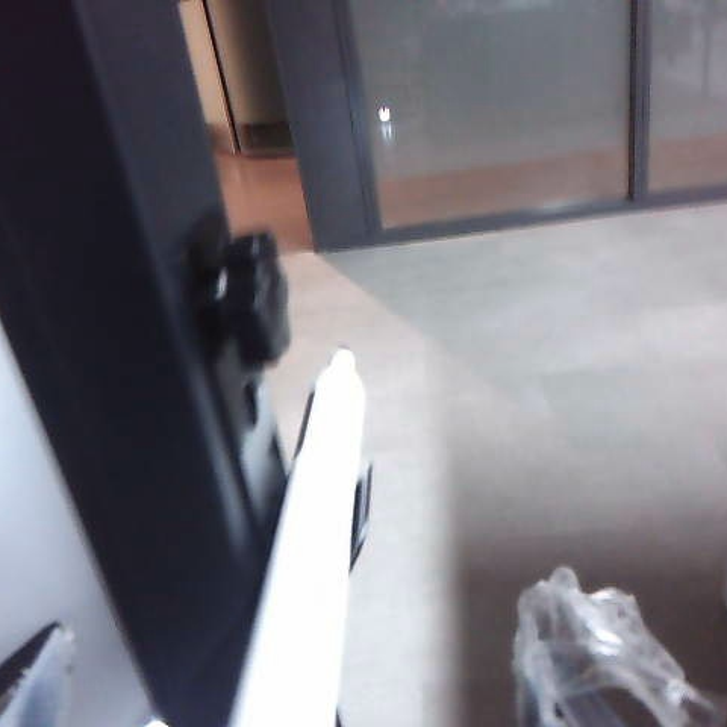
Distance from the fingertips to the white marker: three centimetres.
